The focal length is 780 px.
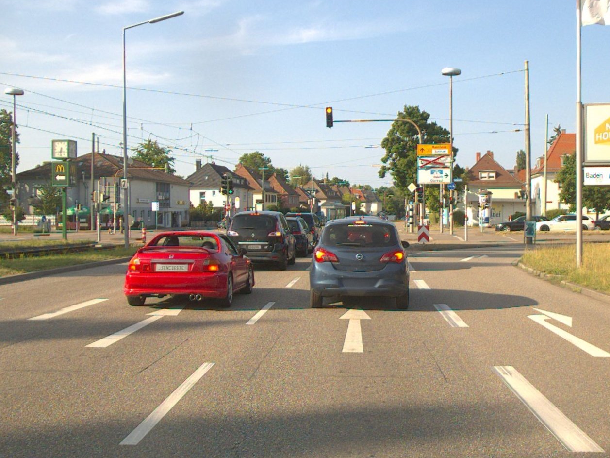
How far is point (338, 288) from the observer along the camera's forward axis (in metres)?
12.8

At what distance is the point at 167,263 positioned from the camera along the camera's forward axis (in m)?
12.8

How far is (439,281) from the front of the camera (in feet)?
61.4

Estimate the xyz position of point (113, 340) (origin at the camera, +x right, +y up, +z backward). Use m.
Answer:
(-2.30, -1.28, -9.64)

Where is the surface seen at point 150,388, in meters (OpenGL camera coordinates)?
(-1.34, -1.33, -6.98)

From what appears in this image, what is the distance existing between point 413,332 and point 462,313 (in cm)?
253

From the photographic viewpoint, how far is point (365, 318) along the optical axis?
11.9 m

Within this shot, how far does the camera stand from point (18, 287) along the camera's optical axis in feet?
55.0

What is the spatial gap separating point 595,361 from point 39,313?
26.7 ft

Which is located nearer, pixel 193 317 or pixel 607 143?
pixel 193 317

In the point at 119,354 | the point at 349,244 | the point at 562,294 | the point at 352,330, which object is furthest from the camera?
the point at 562,294

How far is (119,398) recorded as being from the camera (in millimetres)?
6634

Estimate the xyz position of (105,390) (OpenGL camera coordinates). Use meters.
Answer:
(-1.73, -1.34, -6.96)

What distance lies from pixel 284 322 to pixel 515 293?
6.61 m

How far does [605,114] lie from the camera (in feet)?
67.6

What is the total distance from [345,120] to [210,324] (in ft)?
119

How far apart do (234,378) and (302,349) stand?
68.6 inches

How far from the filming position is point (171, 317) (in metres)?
11.8

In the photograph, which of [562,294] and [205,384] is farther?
[562,294]

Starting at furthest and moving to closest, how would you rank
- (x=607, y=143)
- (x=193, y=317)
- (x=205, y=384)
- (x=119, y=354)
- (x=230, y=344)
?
1. (x=607, y=143)
2. (x=193, y=317)
3. (x=230, y=344)
4. (x=119, y=354)
5. (x=205, y=384)

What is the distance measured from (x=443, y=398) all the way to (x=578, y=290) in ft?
36.9

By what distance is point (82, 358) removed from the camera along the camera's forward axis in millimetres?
8422

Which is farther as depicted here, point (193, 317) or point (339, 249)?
point (339, 249)
